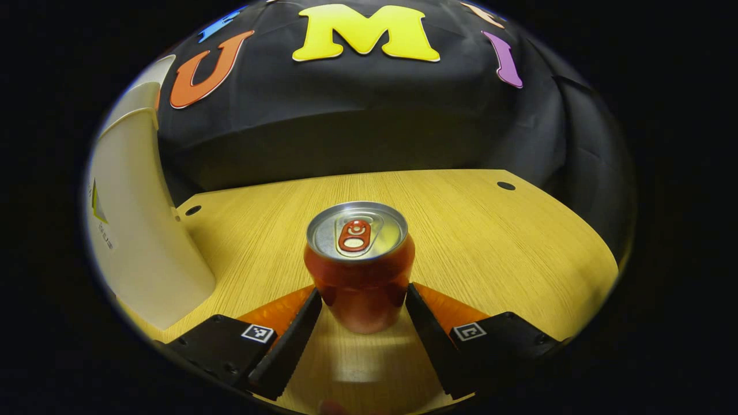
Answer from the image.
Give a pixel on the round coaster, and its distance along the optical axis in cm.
I can't answer that: there isn't a round coaster in the photo.
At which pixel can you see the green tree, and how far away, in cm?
This image doesn't seem to have a green tree in it.
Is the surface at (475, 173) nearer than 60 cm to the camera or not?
yes
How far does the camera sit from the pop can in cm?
7.7 cm
